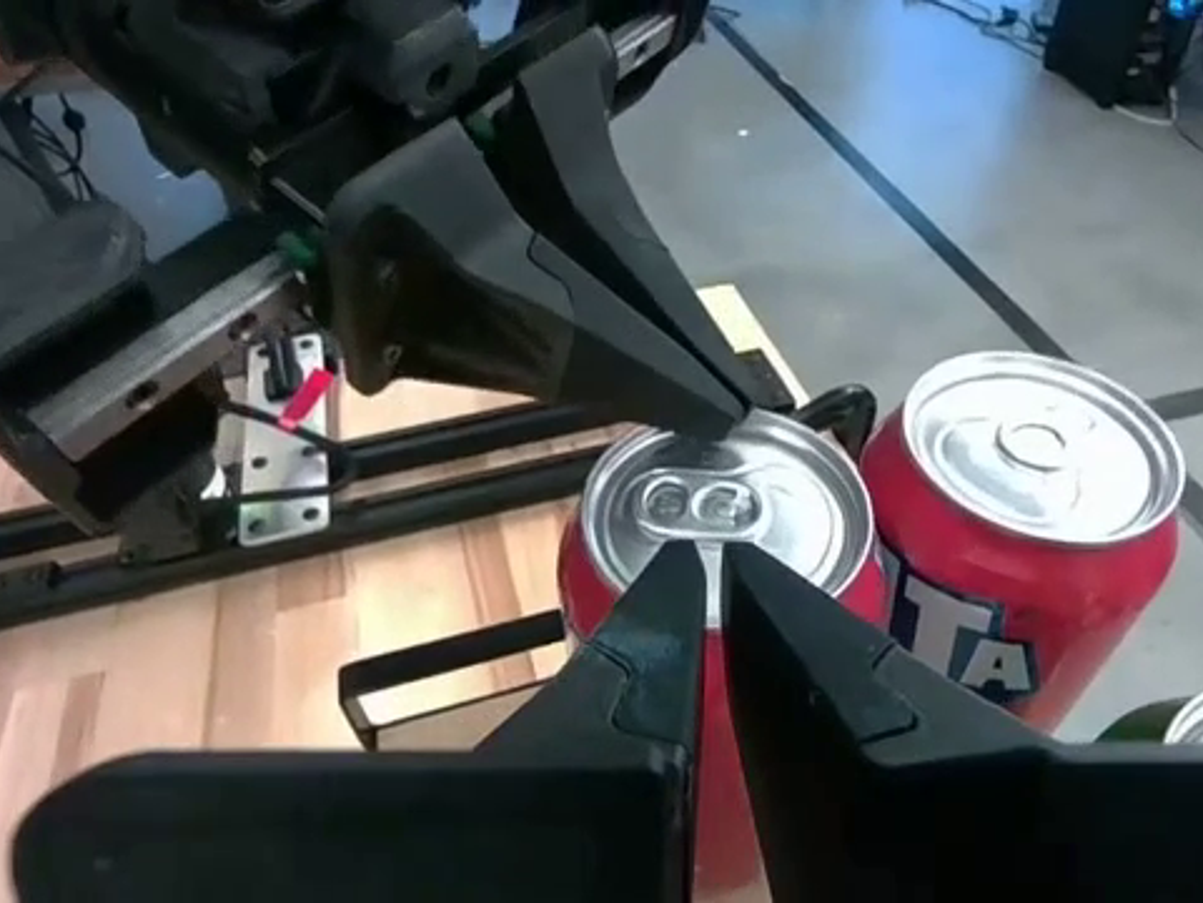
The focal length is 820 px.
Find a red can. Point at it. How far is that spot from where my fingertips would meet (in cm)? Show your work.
Where the fingertips would meet: at (728, 583), depth ≈ 10.9 cm
Red can: at (1023, 460), depth ≈ 16.0 cm
Forward = object depth − fingertip depth = 16.0 − 10.9 = 5.1 cm
Right of the fingertips ≈ 6.3 cm
Down from the fingertips ≈ -1.5 cm
Distance = √(forward² + right² + down²) = √(5.1² + 6.3² + (-1.5)²) = 8.2 cm
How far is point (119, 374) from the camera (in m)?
0.130
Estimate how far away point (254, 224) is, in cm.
14.8
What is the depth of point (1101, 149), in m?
2.634
